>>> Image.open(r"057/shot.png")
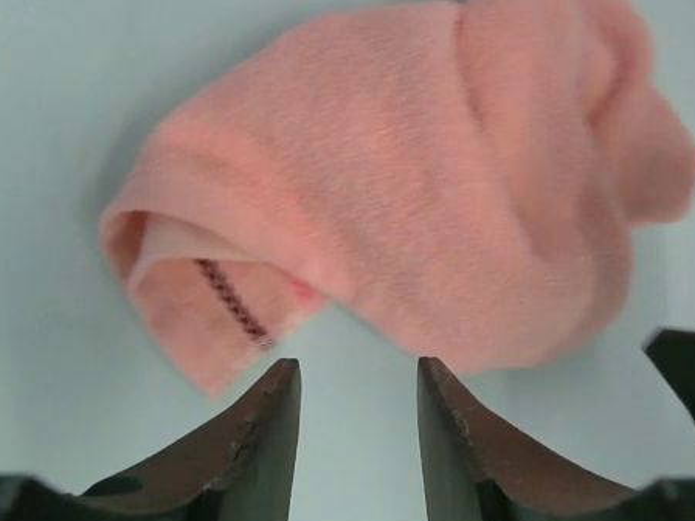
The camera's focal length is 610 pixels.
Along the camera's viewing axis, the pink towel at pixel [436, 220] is 10.0 inches out.
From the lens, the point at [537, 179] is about 11.1 inches away.
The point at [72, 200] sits 9.6 inches from the camera.
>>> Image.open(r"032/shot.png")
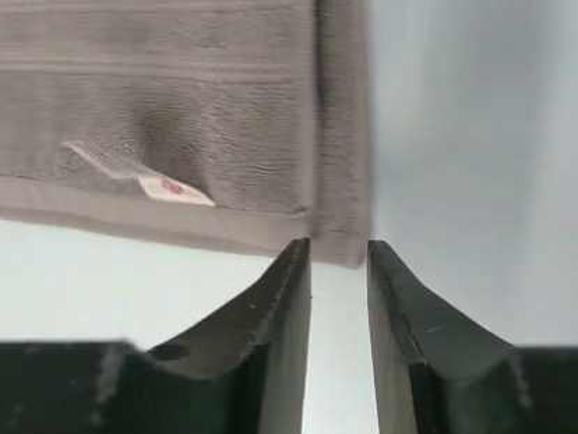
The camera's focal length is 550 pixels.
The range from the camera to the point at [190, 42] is 7.6 inches.
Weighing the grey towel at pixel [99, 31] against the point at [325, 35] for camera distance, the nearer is the point at [325, 35].
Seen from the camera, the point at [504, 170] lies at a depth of 6.3 inches.
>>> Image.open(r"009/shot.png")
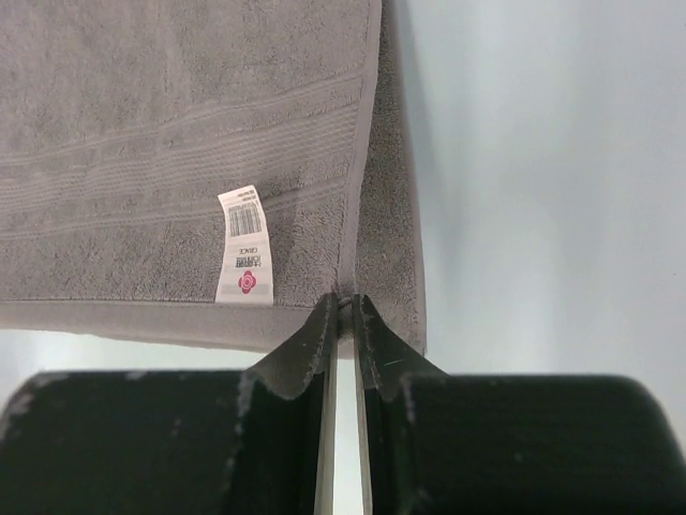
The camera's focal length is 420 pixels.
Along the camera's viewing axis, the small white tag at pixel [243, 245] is 7.6 inches out.
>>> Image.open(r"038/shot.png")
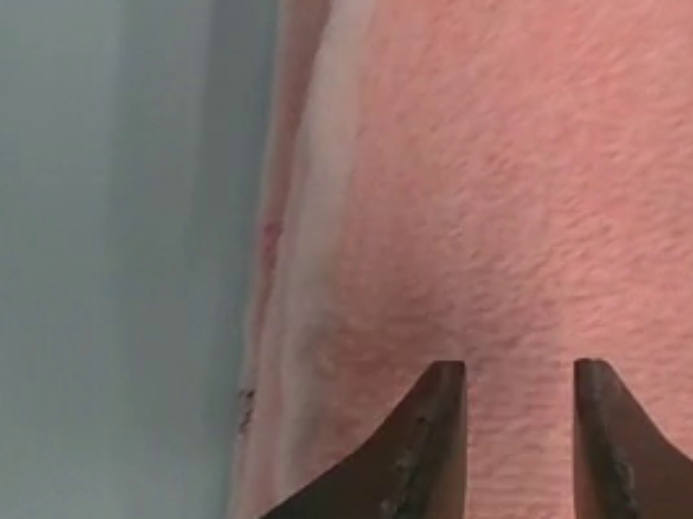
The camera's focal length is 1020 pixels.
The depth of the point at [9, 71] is 6.4 inches.
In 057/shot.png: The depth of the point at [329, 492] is 10.7 inches.
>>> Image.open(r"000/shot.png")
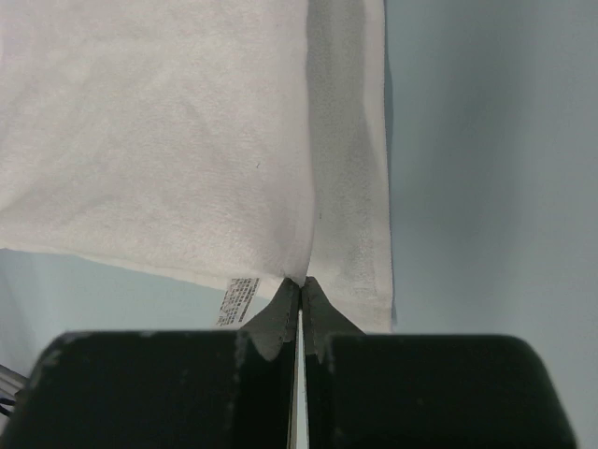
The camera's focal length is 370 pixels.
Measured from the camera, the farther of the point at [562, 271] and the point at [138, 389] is the point at [562, 271].
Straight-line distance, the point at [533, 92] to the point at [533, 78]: 0.2 inches.
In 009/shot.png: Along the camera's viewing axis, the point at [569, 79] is 8.0 inches out.
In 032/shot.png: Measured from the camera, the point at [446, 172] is 6.7 inches away.
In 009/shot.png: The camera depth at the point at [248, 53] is 8.8 inches.
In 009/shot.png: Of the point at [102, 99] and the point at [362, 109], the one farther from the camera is the point at [102, 99].
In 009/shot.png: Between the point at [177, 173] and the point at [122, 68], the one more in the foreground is the point at [177, 173].
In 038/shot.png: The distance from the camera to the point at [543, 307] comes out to 6.5 inches.
